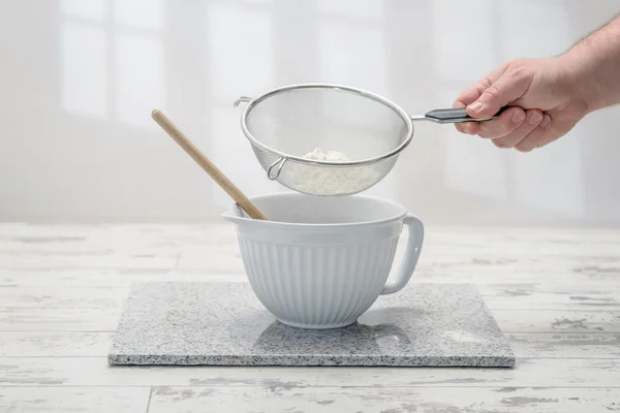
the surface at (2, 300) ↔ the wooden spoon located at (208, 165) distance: 1.0 ft
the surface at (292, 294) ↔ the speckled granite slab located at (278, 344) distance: 0.2 ft
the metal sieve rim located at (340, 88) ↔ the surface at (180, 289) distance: 1.0 ft
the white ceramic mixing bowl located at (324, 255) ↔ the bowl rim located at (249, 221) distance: 0.3 ft
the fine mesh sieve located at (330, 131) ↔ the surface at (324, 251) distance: 0.8 ft
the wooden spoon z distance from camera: 4.7 ft
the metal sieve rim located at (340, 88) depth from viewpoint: 5.1 ft
